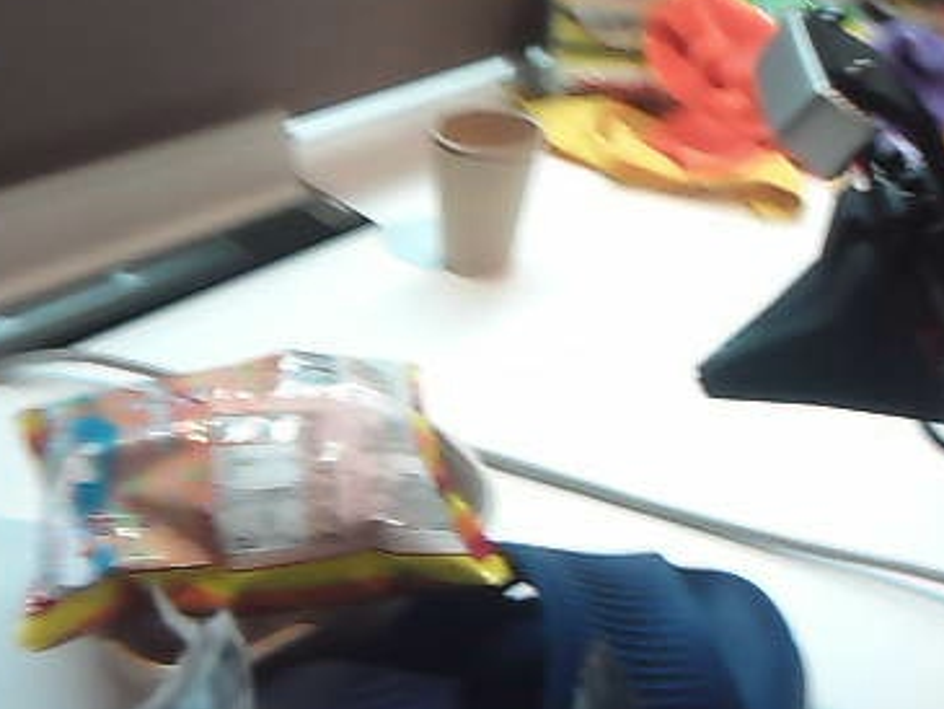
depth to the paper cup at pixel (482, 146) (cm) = 78.8
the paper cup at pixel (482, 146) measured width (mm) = 54
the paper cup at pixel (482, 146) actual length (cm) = 11.1
